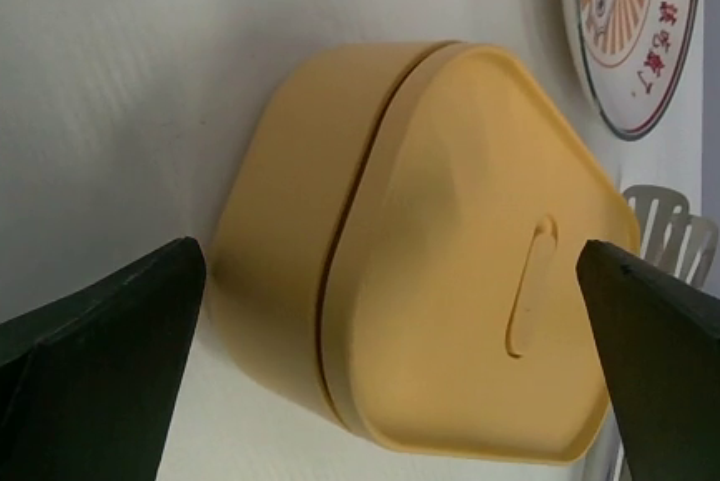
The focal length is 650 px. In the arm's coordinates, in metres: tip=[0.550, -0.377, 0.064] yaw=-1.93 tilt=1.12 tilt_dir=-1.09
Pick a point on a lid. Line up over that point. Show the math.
Lid: at (458, 350)
Spot straight below the gripper: (395, 256)
Gap right in the image ≈ 0.023 m
Gap up in the image ≈ -0.030 m
Image right, in the arm's axes = (cos(yaw), sin(yaw)) = (cos(-1.93), sin(-1.93)) = (-0.352, -0.936)
Image up, in the arm's axes = (-sin(yaw), cos(yaw)) = (0.936, -0.352)
Move = gap right * image right + gap up * image up = 0.023 * (-0.352, -0.936) + (-0.030) * (0.936, -0.352) = (-0.036, -0.011) m
Target = tip + move = (0.550, -0.377) + (-0.036, -0.011) = (0.514, -0.388) m
Distance to move = sqrt((-0.036)^2 + (-0.011)^2) = 0.038 m
Lined up already (within 0.02 m)? 0.038 >= 0.02, so no
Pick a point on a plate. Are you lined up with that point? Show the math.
Plate: at (627, 0)
Spot straight below the gripper: (395, 256)
Gap right in the image ≈ 0.257 m
Gap up in the image ≈ 0.088 m
Image right, in the arm's axes = (cos(yaw), sin(yaw)) = (cos(-1.93), sin(-1.93)) = (-0.352, -0.936)
Image up, in the arm's axes = (-sin(yaw), cos(yaw)) = (0.936, -0.352)
Move = gap right * image right + gap up * image up = 0.257 * (-0.352, -0.936) + 0.088 * (0.936, -0.352) = (-0.008, -0.272) m
Target = tip + move = (0.550, -0.377) + (-0.008, -0.272) = (0.542, -0.649) m
Distance to move = sqrt((-0.008)^2 + (-0.272)^2) = 0.272 m
Lined up (within 0.02 m)? 0.272 >= 0.02, so no
